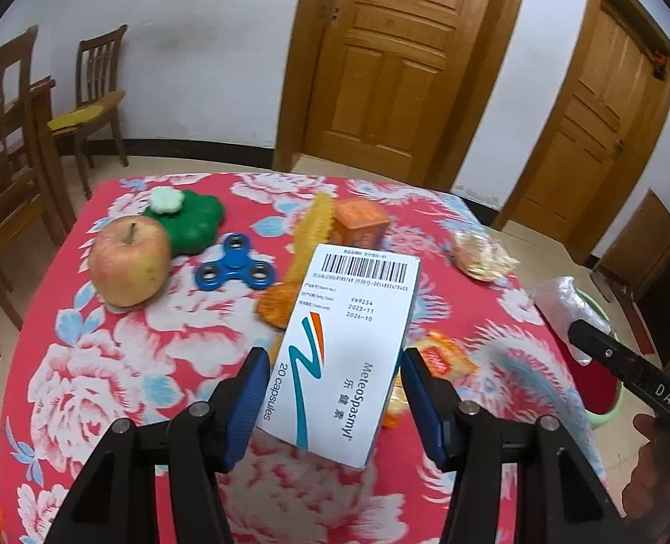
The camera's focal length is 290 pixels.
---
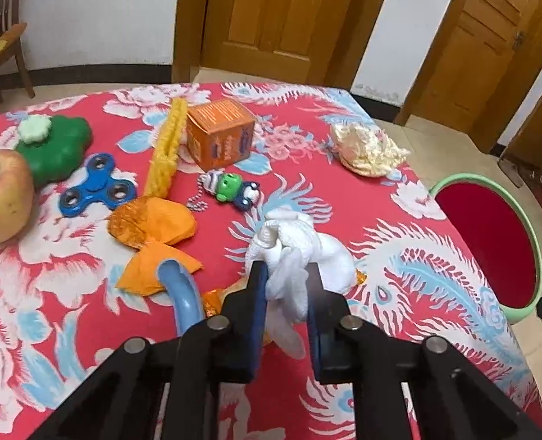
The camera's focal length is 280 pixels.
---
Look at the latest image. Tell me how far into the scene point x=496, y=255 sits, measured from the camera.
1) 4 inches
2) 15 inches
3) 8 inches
2
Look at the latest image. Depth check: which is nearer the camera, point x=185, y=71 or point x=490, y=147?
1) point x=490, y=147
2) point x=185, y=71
2
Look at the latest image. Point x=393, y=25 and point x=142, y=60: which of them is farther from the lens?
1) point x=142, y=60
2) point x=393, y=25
1
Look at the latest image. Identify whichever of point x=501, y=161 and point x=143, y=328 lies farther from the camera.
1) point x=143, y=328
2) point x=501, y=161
2
